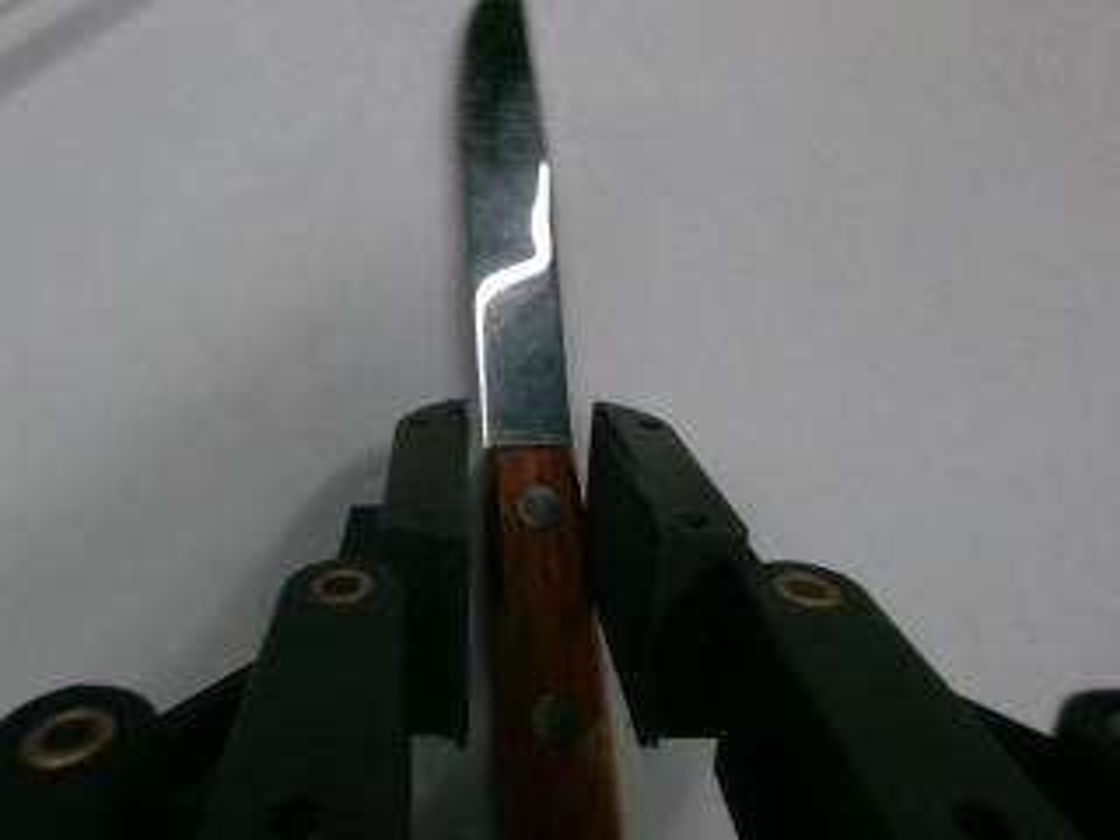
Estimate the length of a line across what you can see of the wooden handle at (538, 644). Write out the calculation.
Actual size ≈ 1.2 cm
Endpoints: (495, 646), (596, 642)
Apparent size = sqrt((596 - 495)^2 + (646 - 642)^2) = 101 px
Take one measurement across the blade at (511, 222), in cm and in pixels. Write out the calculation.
Actual size ≈ 1.4 cm
Endpoints: (470, 226), (551, 220)
Apparent size = sqrt((551 - 470)^2 + (226 - 220)^2) = 81 px
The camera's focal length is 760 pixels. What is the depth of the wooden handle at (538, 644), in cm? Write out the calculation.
Depth = focal length * actual size / apparent size = 760 * 1.2 / 101 = 9.0 cm
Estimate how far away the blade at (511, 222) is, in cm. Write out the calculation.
Depth = focal length * actual size / apparent size = 760 * 1.4 / 81 = 13.1 cm
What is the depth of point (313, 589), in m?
0.068
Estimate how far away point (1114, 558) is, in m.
0.113
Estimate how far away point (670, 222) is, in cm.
13.3
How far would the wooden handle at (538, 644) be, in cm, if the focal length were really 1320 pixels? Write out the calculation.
Depth = focal length * actual size / apparent size = 1320 * 1.2 / 101 = 15.7 cm
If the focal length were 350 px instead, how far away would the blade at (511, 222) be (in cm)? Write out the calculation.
Depth = focal length * actual size / apparent size = 350 * 1.4 / 81 = 6.0 cm
